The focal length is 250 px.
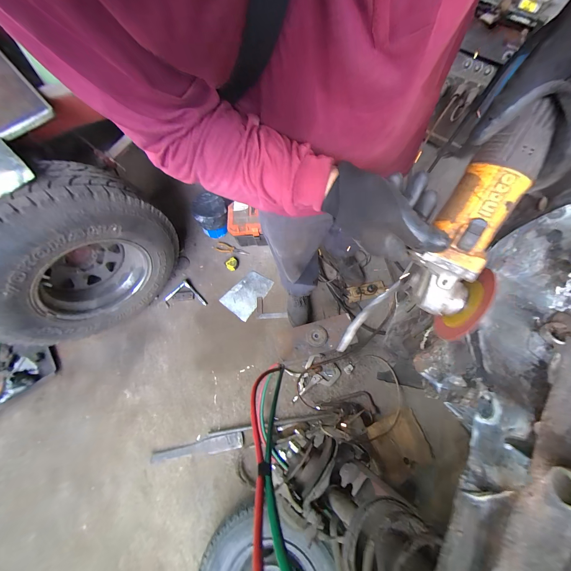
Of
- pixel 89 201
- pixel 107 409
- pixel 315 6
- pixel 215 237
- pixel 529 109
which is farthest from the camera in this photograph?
pixel 215 237

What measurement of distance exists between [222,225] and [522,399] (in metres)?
1.335

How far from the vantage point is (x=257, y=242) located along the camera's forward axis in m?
1.388

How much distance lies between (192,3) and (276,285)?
1.207 meters

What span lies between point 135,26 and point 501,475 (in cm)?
46.1

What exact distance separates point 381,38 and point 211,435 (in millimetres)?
1314

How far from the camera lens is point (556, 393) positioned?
197 millimetres

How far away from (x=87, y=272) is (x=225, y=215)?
0.715 meters

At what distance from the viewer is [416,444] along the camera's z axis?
3.326ft

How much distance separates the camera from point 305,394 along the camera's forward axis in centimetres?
113.1

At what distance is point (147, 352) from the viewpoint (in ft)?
4.060

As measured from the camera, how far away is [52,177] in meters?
0.803

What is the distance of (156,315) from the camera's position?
51.46 inches

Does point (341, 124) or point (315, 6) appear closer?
point (315, 6)

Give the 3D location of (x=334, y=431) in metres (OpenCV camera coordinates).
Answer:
(0.195, 0.579, 0.972)

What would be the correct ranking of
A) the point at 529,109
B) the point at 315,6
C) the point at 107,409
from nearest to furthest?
1. the point at 315,6
2. the point at 529,109
3. the point at 107,409

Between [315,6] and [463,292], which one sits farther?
[463,292]

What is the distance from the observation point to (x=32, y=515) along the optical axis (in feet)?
3.006

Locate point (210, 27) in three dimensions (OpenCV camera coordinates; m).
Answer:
(-0.054, -0.186, 0.176)

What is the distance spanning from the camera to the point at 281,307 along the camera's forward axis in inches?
51.36

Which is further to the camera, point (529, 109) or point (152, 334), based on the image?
point (152, 334)

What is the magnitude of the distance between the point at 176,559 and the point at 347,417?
85.3 cm

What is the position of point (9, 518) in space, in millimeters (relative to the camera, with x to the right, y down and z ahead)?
(-1009, 854, 897)
